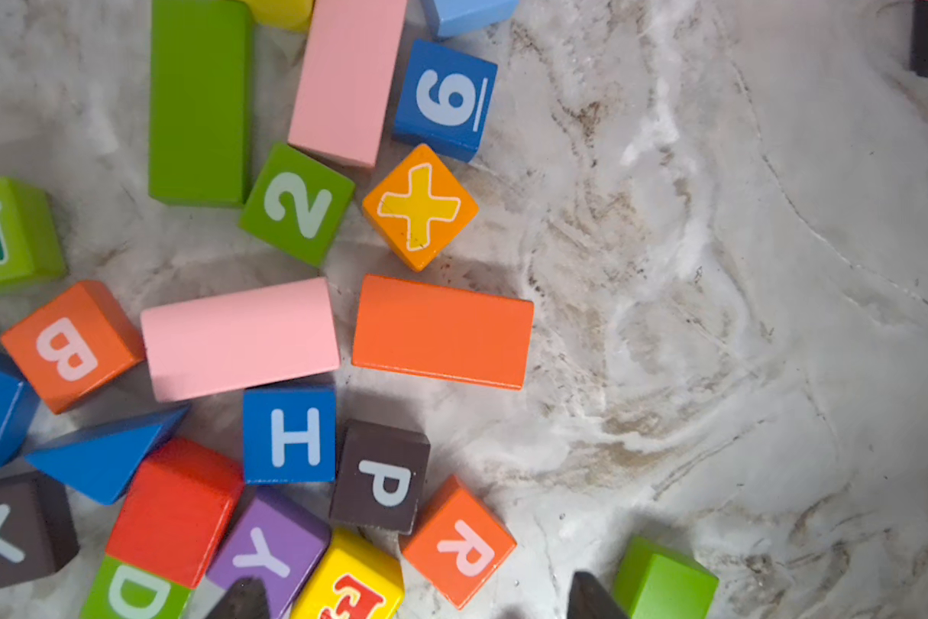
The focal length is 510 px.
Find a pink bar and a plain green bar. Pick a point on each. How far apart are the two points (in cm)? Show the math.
Pink bar: at (359, 15), depth ≈ 16.8 cm
Plain green bar: at (201, 28), depth ≈ 16.3 cm
Difference in the image plane ≈ 5.0 cm
Depth difference = 16.8 − 16.3 = 0.5 cm
Total distance = √(difference in the image plane² + depth difference²) = √(5.0² + 0.5²) = 5.0 cm
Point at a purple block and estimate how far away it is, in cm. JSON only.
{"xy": [277, 541], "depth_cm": 17.2}
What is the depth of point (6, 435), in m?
0.163
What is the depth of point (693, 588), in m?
0.187
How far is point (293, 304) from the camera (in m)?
0.168
